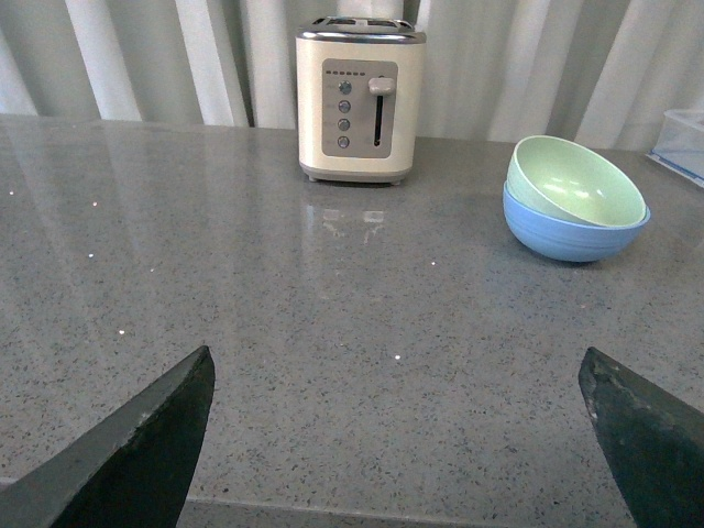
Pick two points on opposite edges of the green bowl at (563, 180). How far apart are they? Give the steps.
Actual span ≈ 13.5 cm
Opposite edges: (511, 162), (645, 207)
Span in the image = √((645 - 511)² + (207 - 162)²) = 141 px
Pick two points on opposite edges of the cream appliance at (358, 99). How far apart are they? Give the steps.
Actual span ≈ 14.1 cm
Opposite edges: (298, 97), (418, 102)
Span in the image = √((418 - 298)² + (102 - 97)²) = 120 px
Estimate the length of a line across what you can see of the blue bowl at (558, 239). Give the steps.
Actual span ≈ 11.5 cm
Opposite edges: (505, 217), (634, 239)
Span in the image = √((634 - 505)² + (239 - 217)²) = 131 px
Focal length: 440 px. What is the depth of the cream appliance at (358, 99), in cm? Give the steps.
Distance from the camera = focal length · actual span / span in the image = 440 · 14.1 / 120 = 51.7 cm
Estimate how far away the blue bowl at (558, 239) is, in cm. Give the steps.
Distance from the camera = focal length · actual span / span in the image = 440 · 11.5 / 131 = 38.6 cm
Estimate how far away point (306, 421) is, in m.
0.26
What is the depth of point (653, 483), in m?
0.08
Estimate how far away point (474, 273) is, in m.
0.41
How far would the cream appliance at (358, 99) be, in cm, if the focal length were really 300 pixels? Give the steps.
Distance from the camera = focal length · actual span / span in the image = 300 · 14.1 / 120 = 35.2 cm
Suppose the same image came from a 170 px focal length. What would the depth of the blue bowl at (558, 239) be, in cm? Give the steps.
Distance from the camera = focal length · actual span / span in the image = 170 · 11.5 / 131 = 14.9 cm
